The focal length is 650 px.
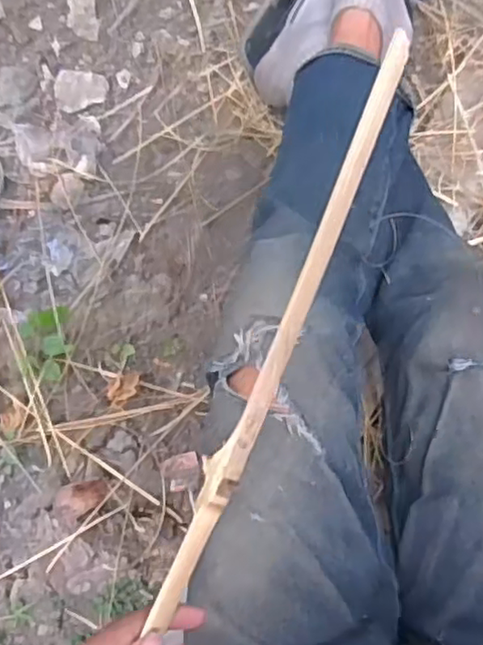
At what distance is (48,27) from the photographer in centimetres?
94.8

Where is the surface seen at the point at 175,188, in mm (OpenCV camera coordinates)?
(-82, -166, 896)

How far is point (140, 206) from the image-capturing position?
2.914ft

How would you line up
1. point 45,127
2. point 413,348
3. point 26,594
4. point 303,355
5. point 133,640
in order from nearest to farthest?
point 133,640, point 303,355, point 413,348, point 26,594, point 45,127

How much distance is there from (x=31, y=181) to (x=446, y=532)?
0.689 metres

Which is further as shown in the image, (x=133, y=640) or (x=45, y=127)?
(x=45, y=127)

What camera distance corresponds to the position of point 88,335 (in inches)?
32.59

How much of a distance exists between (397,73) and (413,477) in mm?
312

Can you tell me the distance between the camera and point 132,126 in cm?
91.9

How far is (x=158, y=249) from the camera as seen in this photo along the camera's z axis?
880 millimetres

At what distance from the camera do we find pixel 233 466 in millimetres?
332

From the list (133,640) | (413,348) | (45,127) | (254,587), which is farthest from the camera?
(45,127)

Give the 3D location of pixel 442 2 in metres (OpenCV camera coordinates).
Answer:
(0.259, -0.395, 0.874)

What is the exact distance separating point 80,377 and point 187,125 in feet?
1.180

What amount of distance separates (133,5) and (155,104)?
13.6 cm

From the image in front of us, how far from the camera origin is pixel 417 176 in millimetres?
720

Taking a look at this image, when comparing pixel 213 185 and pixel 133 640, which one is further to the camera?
pixel 213 185

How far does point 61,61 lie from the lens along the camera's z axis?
0.936m

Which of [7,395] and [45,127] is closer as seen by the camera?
[7,395]

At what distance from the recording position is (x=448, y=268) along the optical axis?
0.603 metres

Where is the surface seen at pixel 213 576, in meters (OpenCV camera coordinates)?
(-0.021, 0.188, 0.457)

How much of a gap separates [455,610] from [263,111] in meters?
0.675

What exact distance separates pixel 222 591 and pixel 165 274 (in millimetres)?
483
